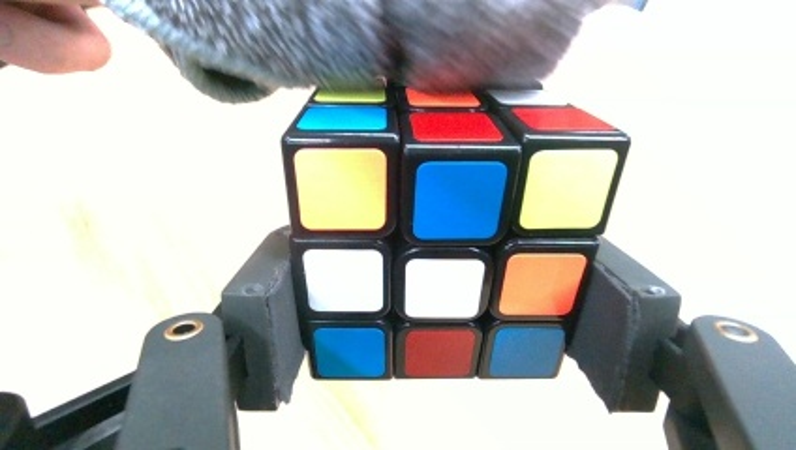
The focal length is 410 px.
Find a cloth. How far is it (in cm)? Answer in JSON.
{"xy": [376, 42], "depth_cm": 9.3}
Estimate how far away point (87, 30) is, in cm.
13.3
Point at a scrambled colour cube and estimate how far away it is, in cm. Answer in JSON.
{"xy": [455, 237], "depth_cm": 7.3}
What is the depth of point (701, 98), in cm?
33.5
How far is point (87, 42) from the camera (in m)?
0.133
